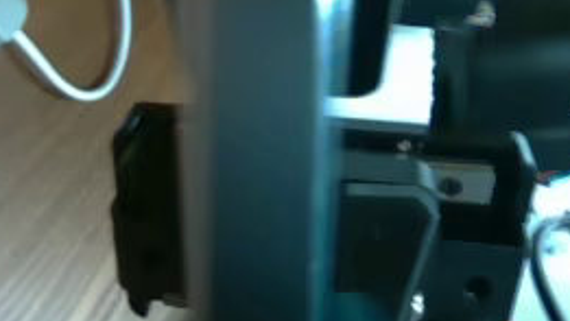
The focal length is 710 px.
Q1. camera to the spot at pixel (217, 232) distance pls
I need it in millimetres.
A1. 60 mm.

Q2. is the spot at pixel (64, 97) more distant from the lens than the spot at pixel (304, 287)
A2. Yep.

Q3. Depth reading at the spot at pixel (73, 300), in millimetres?
A3. 526 mm.

Q4. Please estimate how far the spot at pixel (64, 97) lies from the spot at pixel (7, 79). I need it in millimetres.
A4. 60 mm.

